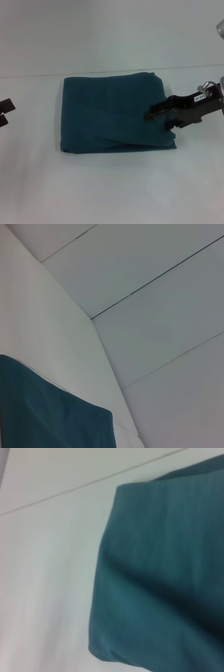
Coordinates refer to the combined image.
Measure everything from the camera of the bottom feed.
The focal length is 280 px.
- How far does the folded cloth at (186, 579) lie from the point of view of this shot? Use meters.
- 0.314 m
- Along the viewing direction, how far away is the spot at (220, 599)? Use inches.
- 11.0 in
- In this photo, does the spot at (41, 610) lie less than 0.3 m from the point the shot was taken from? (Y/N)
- N
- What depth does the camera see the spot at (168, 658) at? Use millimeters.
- 301 mm
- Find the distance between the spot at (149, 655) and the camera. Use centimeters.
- 31.9 cm
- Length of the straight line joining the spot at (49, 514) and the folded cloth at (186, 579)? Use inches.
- 13.9 in
